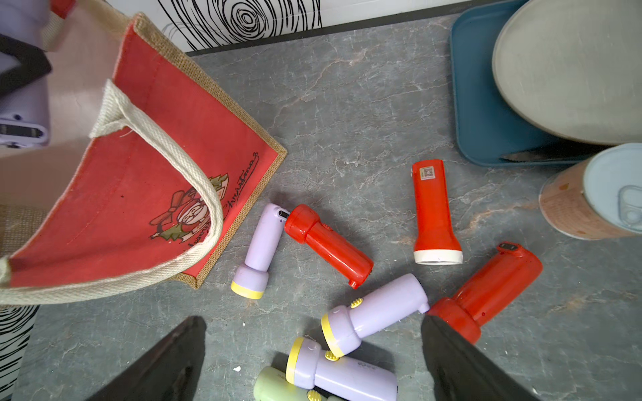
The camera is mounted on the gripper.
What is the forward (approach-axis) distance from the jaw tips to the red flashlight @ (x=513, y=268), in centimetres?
11.3 cm
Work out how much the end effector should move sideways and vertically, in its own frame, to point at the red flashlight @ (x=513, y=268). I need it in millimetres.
right: 201 mm, then down: 71 mm
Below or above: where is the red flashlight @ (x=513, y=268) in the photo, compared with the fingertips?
above
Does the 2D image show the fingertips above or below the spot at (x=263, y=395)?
above
